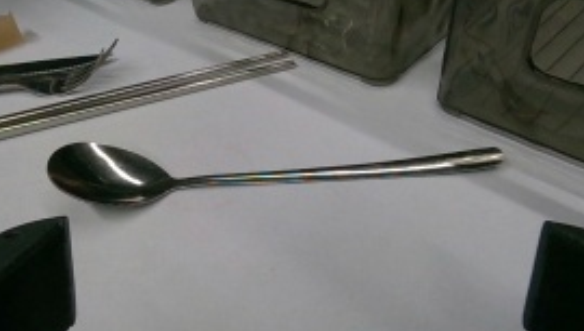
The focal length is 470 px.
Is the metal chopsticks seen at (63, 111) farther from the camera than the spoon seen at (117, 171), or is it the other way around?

The metal chopsticks is the more distant one.

